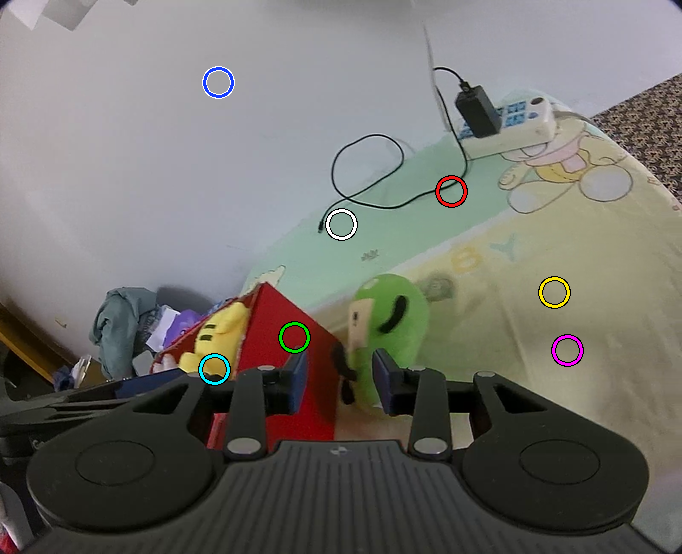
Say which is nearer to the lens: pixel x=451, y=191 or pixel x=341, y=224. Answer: pixel x=451, y=191
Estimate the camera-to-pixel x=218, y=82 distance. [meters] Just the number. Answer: 0.509
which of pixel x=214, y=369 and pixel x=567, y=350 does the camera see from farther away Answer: pixel x=214, y=369
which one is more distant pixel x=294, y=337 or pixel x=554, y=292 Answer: pixel x=294, y=337
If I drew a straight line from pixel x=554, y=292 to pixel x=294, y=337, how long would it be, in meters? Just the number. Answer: 0.257
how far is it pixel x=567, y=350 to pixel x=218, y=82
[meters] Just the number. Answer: 0.683
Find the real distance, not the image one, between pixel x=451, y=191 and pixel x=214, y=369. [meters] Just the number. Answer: 0.382
